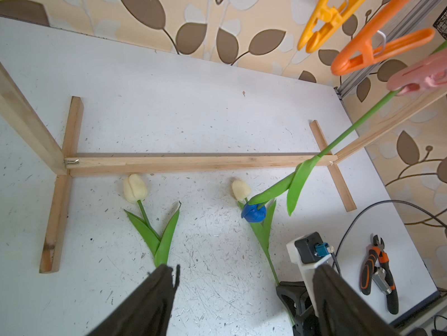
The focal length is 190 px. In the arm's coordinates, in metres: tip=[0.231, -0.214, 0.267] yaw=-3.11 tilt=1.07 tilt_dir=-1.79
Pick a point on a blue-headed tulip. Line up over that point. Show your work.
Blue-headed tulip: pixel (253, 212)
Where the gripper would land: (180, 284)
Error right in the picture ≈ 0.083 m
Error up in the picture ≈ 0.090 m
Picture right, in the arm's axes = (cos(yaw), sin(yaw)) = (cos(-3.11), sin(-3.11)) = (-1.000, -0.032)
Picture up, in the arm's axes = (-sin(yaw), cos(yaw)) = (0.032, -1.000)
Move = error right × picture right + error up × picture up = 0.083 × (-1.000, -0.032) + 0.090 × (0.032, -1.000) = (-0.080, -0.093) m
New position = tip + move = (0.231, -0.214) + (-0.080, -0.093) = (0.151, -0.307) m
Length of the move = √((-0.080)² + (-0.093)²) = 0.123 m
Lined up before the move (within 0.02 m)? 0.123 ≥ 0.02, so no
